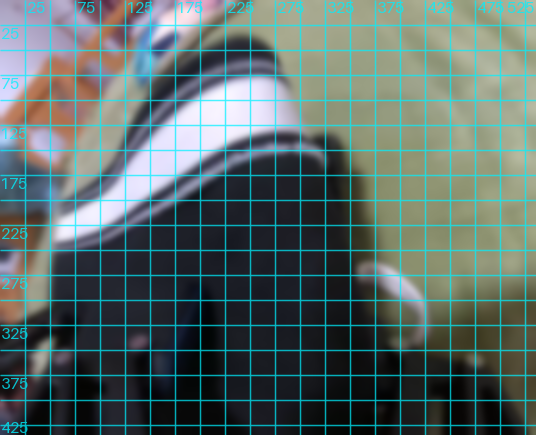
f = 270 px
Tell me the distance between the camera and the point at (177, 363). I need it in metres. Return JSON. {"value_m": 0.072}
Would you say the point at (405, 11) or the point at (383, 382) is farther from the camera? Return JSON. {"value": "point at (405, 11)"}
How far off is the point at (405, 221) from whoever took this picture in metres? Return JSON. {"value_m": 0.120}
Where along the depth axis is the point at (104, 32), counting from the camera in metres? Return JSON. {"value_m": 0.740}
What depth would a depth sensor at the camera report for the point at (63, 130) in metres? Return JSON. {"value_m": 0.876}
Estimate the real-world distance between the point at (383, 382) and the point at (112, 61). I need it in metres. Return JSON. {"value_m": 1.284}
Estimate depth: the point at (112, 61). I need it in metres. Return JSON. {"value_m": 0.871}
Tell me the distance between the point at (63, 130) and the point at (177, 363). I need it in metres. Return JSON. {"value_m": 1.244}
